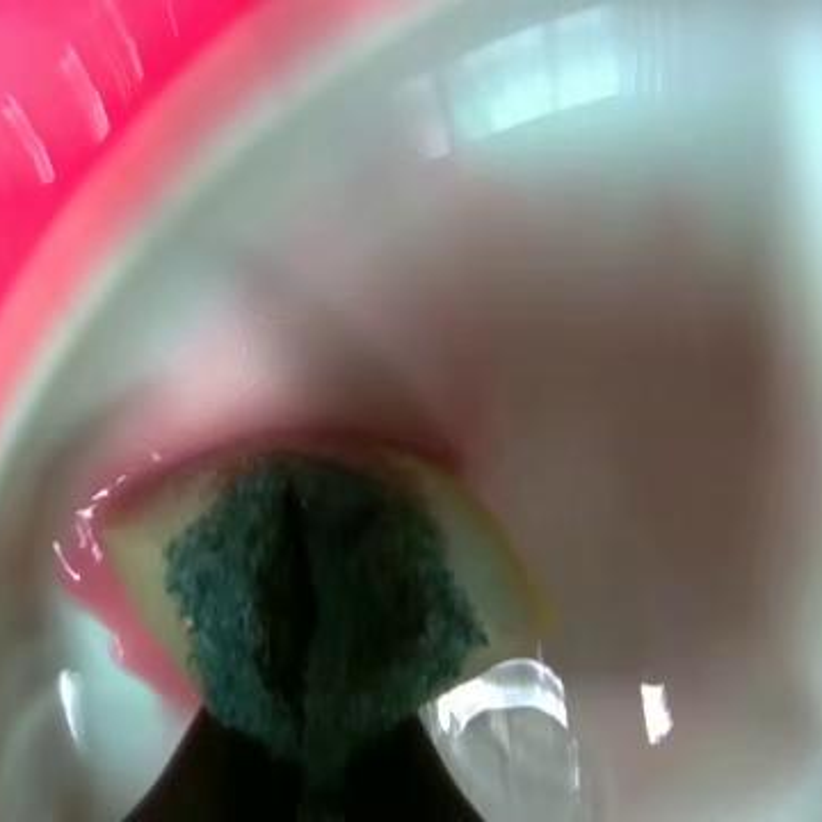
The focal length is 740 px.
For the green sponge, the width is 31 mm.
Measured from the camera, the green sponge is 75 mm away.
